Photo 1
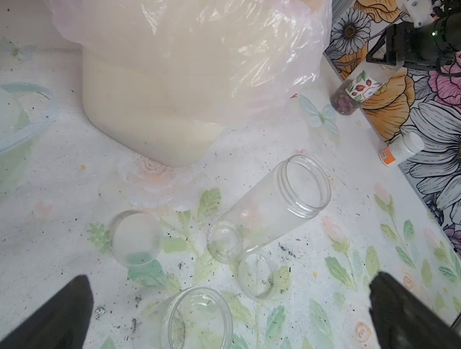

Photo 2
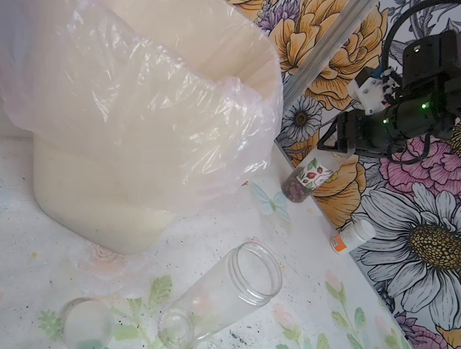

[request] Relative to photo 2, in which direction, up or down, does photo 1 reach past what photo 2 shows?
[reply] down
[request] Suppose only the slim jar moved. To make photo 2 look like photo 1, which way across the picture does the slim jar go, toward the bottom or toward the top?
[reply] toward the top
